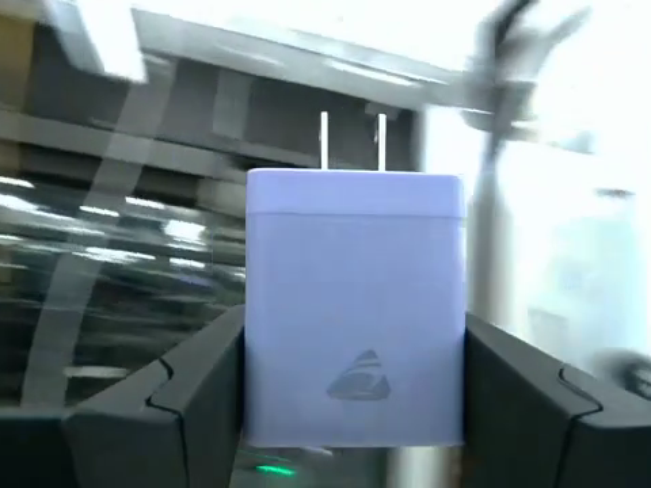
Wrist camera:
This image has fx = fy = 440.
**Question:** Camera-to-spot at pixel <437, 237> range?
**Answer:** Approximately 84 millimetres.

**Question:** From this vantage point, how far off is the light blue plug-in charger block at <354, 305>?
**Answer:** Approximately 82 millimetres.

**Question:** The spot at pixel <376, 353> — depth?
**Answer:** Approximately 82 millimetres.

**Question:** Give an estimate of the distance between the light blue plug-in charger block at <354, 305> and the spot at pixel <436, 301>.
**Answer:** Approximately 16 millimetres.

**Question:** Is it more than 30 millimetres from the camera to the spot at pixel <343, 309>? Write 1 for yes and 0 for no.
**Answer:** 1

